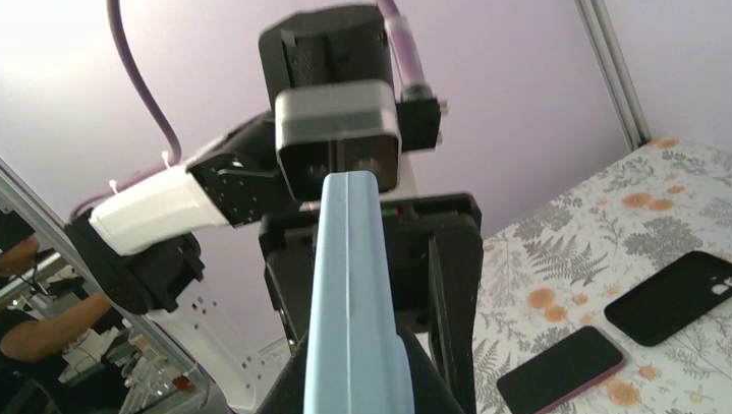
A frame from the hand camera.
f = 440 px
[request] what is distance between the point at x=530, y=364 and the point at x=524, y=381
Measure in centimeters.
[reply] 2.7 cm
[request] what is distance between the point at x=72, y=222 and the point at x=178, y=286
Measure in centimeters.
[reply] 12.5 cm
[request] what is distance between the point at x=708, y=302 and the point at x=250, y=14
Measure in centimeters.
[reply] 74.5 cm
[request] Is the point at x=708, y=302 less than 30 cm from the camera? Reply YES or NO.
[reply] NO
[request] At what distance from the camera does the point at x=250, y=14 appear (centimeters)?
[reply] 69.6 cm
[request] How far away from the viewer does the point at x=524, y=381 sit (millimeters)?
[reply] 555 mm
